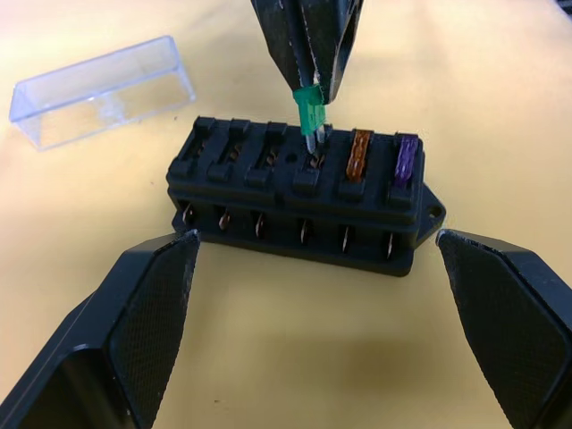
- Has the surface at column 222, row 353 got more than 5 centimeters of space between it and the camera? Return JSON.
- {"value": true}
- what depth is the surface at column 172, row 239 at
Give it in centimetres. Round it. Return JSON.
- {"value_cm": 9}
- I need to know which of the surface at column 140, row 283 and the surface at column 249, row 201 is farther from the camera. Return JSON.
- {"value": "surface at column 249, row 201"}
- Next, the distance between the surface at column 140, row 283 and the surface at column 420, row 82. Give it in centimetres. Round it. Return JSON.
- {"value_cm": 18}
